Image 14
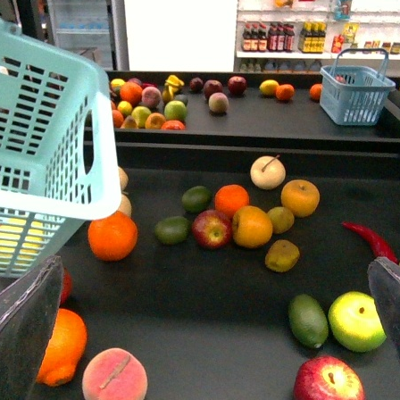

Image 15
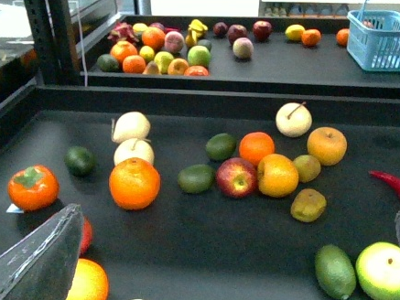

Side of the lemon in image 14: right.
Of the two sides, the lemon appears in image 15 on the left.
